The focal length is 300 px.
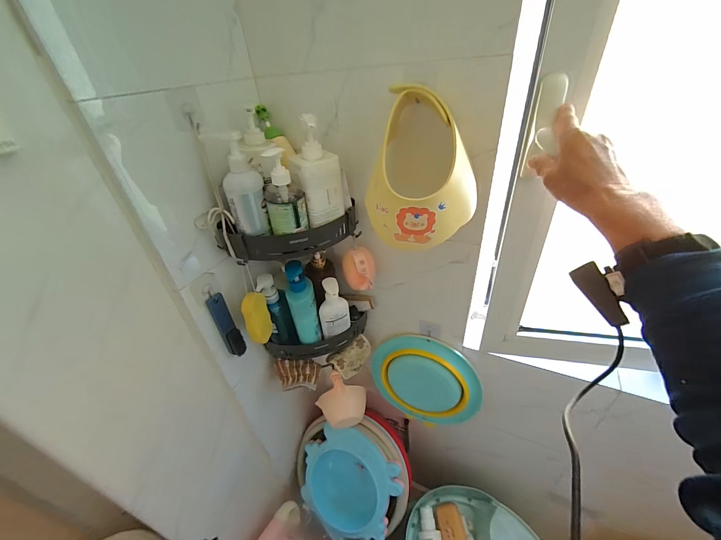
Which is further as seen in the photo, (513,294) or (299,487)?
(299,487)

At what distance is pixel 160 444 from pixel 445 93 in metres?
0.821

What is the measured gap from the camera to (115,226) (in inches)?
18.14

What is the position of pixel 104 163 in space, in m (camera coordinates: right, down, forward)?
(-0.353, -0.147, 0.418)

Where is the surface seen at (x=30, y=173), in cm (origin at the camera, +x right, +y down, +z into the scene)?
(-39.2, -11.5, 36.0)

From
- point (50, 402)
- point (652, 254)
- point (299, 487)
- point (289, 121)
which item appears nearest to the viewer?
point (652, 254)

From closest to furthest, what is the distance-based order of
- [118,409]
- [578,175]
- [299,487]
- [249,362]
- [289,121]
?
[578,175]
[118,409]
[289,121]
[249,362]
[299,487]

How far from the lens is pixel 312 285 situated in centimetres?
68.2

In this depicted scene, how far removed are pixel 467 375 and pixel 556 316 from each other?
0.266 meters

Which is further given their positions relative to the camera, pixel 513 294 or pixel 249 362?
pixel 249 362

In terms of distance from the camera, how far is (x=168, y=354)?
57.8 centimetres

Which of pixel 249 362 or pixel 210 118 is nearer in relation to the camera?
pixel 210 118

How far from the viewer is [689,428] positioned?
21.8 cm

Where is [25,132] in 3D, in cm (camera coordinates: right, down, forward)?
(-37.6, -15.5, 34.0)

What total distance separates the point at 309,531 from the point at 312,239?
1.023 metres

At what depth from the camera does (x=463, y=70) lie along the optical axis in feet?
1.479

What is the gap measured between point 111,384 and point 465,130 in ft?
2.322

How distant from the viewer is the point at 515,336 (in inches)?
26.15

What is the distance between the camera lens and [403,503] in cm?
92.8

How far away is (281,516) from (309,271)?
0.831 m

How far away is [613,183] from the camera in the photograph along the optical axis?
31.2 centimetres

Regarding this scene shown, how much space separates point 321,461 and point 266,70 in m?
1.111

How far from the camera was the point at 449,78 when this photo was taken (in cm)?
46.4
